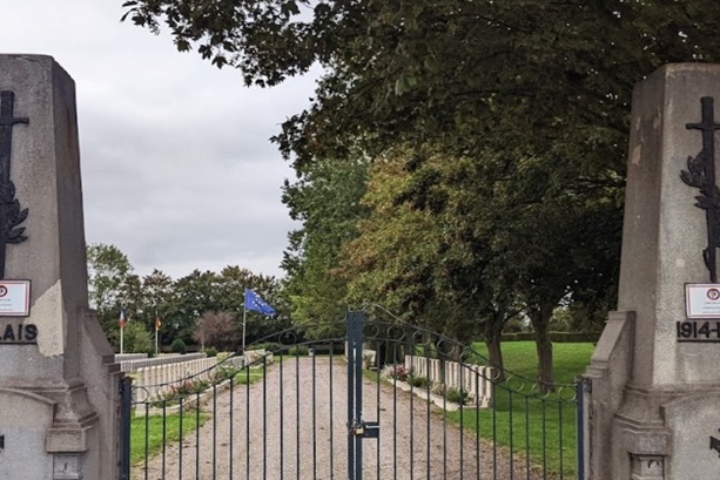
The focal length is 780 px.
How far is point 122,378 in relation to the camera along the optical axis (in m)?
6.89

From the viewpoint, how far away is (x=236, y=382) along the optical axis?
27.8 metres

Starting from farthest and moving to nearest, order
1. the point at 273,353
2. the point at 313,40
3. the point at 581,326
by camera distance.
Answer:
the point at 581,326 > the point at 313,40 > the point at 273,353

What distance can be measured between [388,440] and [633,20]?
10227 mm

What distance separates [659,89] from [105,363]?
17.4 feet

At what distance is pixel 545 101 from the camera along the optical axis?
366 inches

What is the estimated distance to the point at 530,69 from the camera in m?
8.25

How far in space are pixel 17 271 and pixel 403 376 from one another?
17949mm

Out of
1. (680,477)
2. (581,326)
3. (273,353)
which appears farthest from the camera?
(581,326)

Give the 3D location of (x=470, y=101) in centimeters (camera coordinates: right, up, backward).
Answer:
(126, 157, -908)

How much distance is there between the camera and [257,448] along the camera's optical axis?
48.5 feet

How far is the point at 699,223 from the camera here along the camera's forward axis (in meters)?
6.51

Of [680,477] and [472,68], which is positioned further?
[472,68]

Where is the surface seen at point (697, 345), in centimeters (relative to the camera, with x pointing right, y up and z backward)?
(277, -87, -642)

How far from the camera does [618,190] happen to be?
14.3 meters

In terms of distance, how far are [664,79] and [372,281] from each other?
1620 cm

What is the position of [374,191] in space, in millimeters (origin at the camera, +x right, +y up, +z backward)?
(441, 1492, -24784)

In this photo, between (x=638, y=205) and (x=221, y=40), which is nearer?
(x=638, y=205)

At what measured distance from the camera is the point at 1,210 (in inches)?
251

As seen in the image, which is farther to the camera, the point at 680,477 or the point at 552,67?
the point at 552,67

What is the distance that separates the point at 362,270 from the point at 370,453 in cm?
1227

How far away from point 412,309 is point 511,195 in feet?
13.1

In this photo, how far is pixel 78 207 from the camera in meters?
7.03
